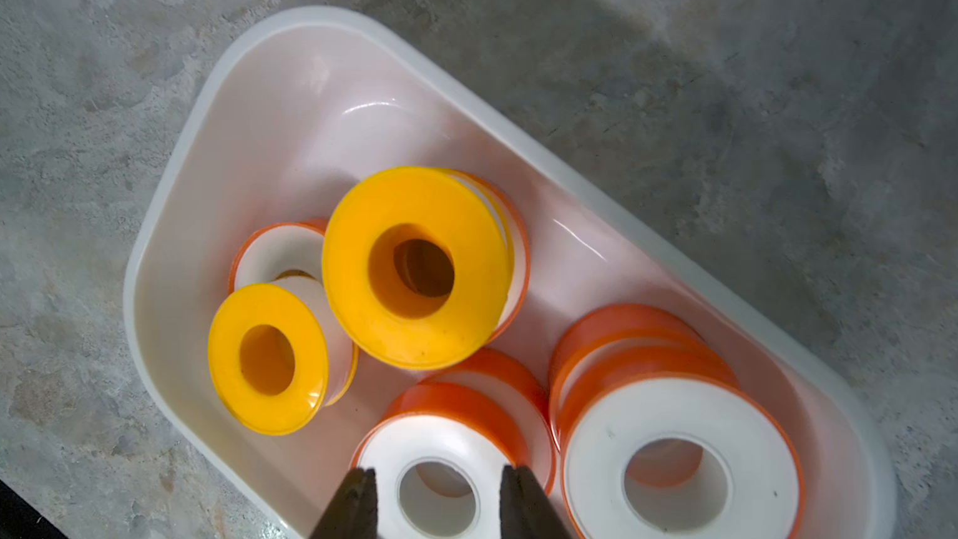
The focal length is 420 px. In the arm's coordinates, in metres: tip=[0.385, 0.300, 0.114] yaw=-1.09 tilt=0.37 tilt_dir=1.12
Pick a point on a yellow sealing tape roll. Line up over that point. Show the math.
Yellow sealing tape roll: pixel (419, 321)
Spot straight below the gripper: (483, 324)
Error right in the picture ≈ -0.014 m
Error up in the picture ≈ 0.022 m
Picture right, in the arm's axes = (cos(yaw), sin(yaw)) = (cos(-1.09), sin(-1.09)) = (0.462, -0.887)
Picture up, in the arm's axes = (-sin(yaw), cos(yaw)) = (0.887, 0.462)
Move = error right × picture right + error up × picture up = -0.014 × (0.462, -0.887) + 0.022 × (0.887, 0.462) = (0.013, 0.023) m
New position = tip + move = (0.385, 0.300) + (0.013, 0.023) = (0.398, 0.323) m
Length of the move = √(0.013² + 0.023²) = 0.026 m
Lined up already (within 0.02 m)? 0.026 ≥ 0.02, so no
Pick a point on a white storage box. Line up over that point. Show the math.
White storage box: pixel (323, 105)
Spot straight below the gripper: (483, 324)
Error right in the picture ≈ -0.073 m
Error up in the picture ≈ 0.093 m
Picture right, in the arm's axes = (cos(yaw), sin(yaw)) = (cos(-1.09), sin(-1.09)) = (0.462, -0.887)
Picture up, in the arm's axes = (-sin(yaw), cos(yaw)) = (0.887, 0.462)
Move = error right × picture right + error up × picture up = -0.073 × (0.462, -0.887) + 0.093 × (0.887, 0.462) = (0.049, 0.108) m
New position = tip + move = (0.385, 0.300) + (0.049, 0.108) = (0.434, 0.408) m
Length of the move = √(0.049² + 0.108²) = 0.119 m
Lined up already (within 0.02 m)? 0.119 ≥ 0.02, so no
